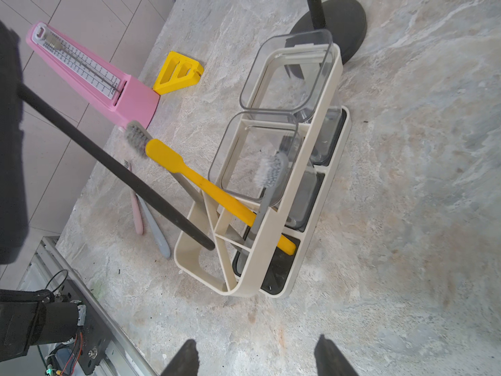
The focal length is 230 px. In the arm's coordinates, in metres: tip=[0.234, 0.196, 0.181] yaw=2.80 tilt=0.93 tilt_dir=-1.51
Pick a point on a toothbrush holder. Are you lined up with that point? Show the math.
Toothbrush holder: pixel (248, 289)
Going straight down, the gripper lands at: (336, 329)
Gap right in the image ~ -0.047 m
Gap up in the image ~ 0.030 m
Image right, in the arm's axes = (cos(yaw), sin(yaw)) = (cos(2.80), sin(2.80)) = (-0.942, 0.335)
Image up, in the arm's axes = (-sin(yaw), cos(yaw)) = (-0.335, -0.942)
Move = gap right * image right + gap up * image up = -0.047 * (-0.942, 0.335) + 0.030 * (-0.335, -0.942) = (0.034, -0.044) m
Target = tip + move = (0.234, 0.196) + (0.034, -0.044) = (0.268, 0.152) m
Length of the move = sqrt(0.034**2 + (-0.044)**2) = 0.056 m
Lined up (within 0.02 m)? 0.056 >= 0.02, so no
